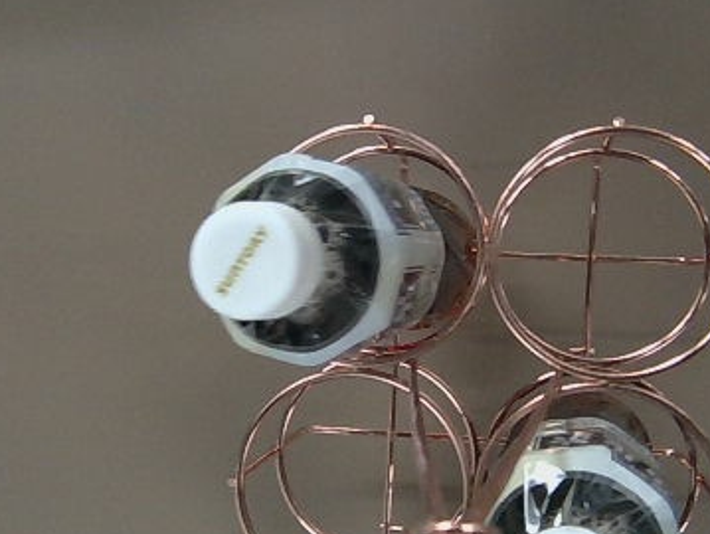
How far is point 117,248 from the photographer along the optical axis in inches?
20.37

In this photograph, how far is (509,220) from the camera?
0.49 m

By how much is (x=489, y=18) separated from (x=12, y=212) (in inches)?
11.21

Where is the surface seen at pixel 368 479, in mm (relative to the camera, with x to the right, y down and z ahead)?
(8, 116, 498)

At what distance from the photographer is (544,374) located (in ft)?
1.59

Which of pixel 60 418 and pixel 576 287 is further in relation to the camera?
pixel 60 418

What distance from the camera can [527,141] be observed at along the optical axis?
486 millimetres

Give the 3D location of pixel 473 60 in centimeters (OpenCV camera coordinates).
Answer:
(6.2, -10.8, 49.0)

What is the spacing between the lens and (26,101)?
1.719 feet

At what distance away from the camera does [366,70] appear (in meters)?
0.50

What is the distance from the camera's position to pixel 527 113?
1.594 ft

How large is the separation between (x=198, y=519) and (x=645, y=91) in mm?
333

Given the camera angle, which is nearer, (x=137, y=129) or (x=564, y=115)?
(x=564, y=115)

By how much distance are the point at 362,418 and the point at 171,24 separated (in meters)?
0.24

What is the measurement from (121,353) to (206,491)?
0.300ft

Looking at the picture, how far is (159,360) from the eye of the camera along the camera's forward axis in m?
0.52

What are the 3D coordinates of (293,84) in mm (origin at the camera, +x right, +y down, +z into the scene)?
(-33, -99, 503)

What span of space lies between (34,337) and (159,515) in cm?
12.4

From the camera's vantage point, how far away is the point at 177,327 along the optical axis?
51.3 centimetres

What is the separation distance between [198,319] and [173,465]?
8.4 cm

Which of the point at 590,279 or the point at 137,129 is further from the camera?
the point at 137,129
